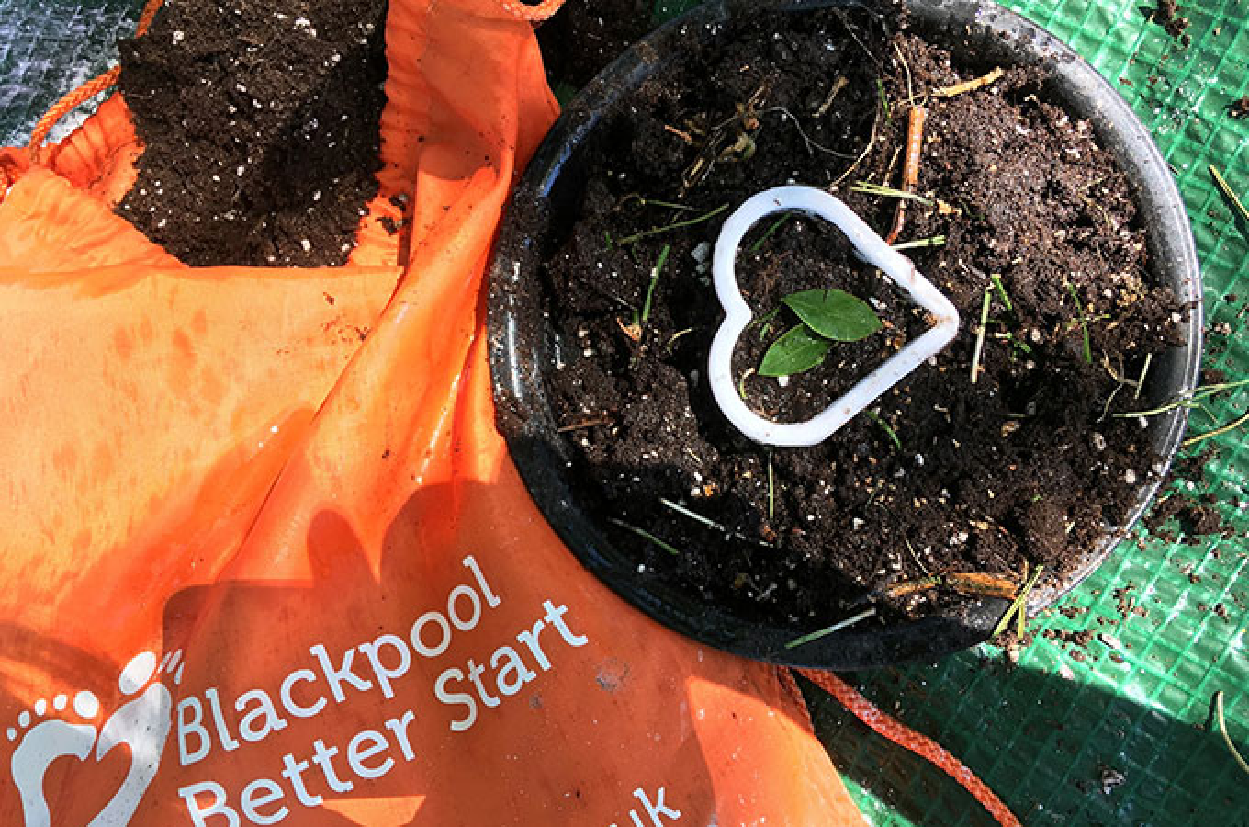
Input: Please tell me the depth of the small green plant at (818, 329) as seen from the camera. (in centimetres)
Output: Approx. 35.0 centimetres.
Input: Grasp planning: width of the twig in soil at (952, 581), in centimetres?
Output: Approx. 0.6 centimetres.
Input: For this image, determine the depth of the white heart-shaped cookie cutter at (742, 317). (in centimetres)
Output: Approx. 35.1 centimetres.
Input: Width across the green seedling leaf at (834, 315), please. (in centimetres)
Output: Approx. 1.4 centimetres.
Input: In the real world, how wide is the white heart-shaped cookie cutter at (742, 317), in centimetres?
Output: Approx. 7.4 centimetres.
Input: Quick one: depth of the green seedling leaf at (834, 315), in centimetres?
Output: Approx. 35.1 centimetres.
